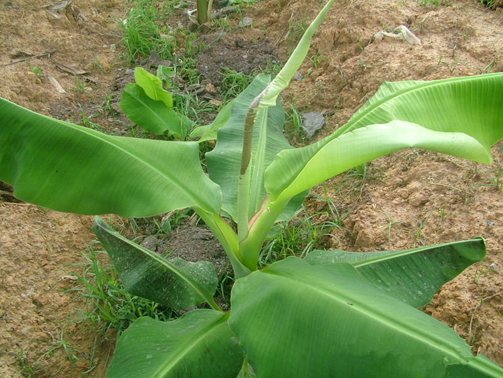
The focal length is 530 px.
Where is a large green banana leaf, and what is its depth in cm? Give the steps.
Location: (409, 268)
Endpoints: (305, 260), (484, 256)
Size in the image = sqrt((484 - 305)**2 + (260 - 256)**2) = 179 px
Real size ~ 46.8 cm
Distance = focal length * real size / size in the image = 530 * 46.8 / 179 = 138.6 cm
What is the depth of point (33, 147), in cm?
127.6
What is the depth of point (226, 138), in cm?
167.3
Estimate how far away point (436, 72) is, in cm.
205.6
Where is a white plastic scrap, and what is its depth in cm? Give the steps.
Location: (400, 35)
Endpoints: (375, 34), (420, 40)
Size in the image = sqrt((420 - 375)**2 + (40 - 34)**2) = 45 px
Real size ~ 19.2 cm
Distance = focal length * real size / size in the image = 530 * 19.2 / 45 = 226.1 cm
